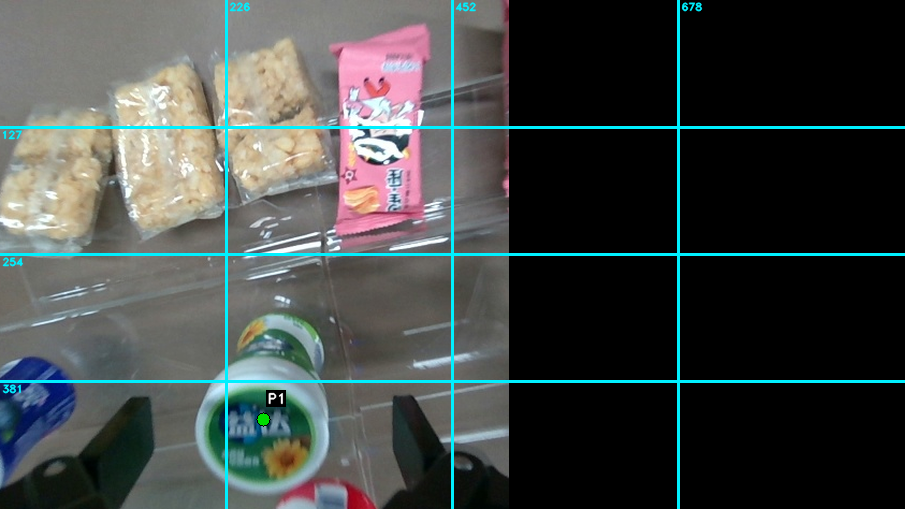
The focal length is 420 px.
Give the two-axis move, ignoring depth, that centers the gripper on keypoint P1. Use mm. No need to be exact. Left: 6 mm, then down: 13 mm
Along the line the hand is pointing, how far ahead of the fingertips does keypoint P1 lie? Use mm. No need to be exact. About 9 mm
